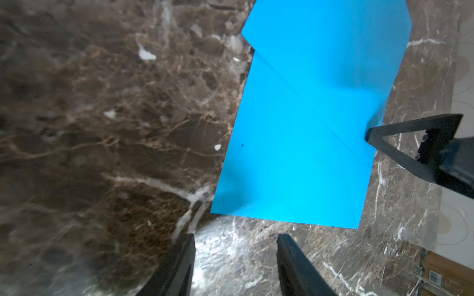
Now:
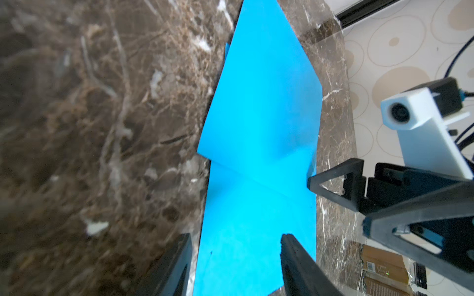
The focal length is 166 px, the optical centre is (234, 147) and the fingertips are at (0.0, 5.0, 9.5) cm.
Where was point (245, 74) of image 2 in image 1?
out of view
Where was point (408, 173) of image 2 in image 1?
out of view
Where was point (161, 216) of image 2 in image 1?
[201, 77]
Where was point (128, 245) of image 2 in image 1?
[170, 87]
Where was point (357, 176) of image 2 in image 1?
[444, 137]
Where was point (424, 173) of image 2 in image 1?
out of view
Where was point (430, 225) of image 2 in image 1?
out of view
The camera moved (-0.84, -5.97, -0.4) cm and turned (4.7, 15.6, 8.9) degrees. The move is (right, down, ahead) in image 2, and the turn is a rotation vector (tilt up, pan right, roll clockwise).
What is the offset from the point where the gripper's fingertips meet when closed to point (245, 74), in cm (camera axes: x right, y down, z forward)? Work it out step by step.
Same point in image 1: out of view, so can't triangulate
Estimated depth ≈ 14.8 cm
Right of the camera ≈ 0.9 cm
Down from the camera ≈ -6.2 cm
Offset = (right, down, depth) - fingertips = (0.9, -6.2, 14.8) - (0.0, 5.0, 9.5) = (0.9, -11.2, 5.3) cm
Would the fingertips close on that exact spot? no
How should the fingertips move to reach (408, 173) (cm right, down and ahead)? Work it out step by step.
Same point in image 1: out of view, so can't triangulate
Estimated depth ≈ 16.5 cm
Right of the camera ≈ 17.3 cm
Down from the camera ≈ 2.4 cm
Offset = (right, down, depth) - fingertips = (17.3, 2.4, 16.5) - (0.0, 5.0, 9.5) = (17.3, -2.6, 7.0) cm
Would the fingertips close on that exact spot? no
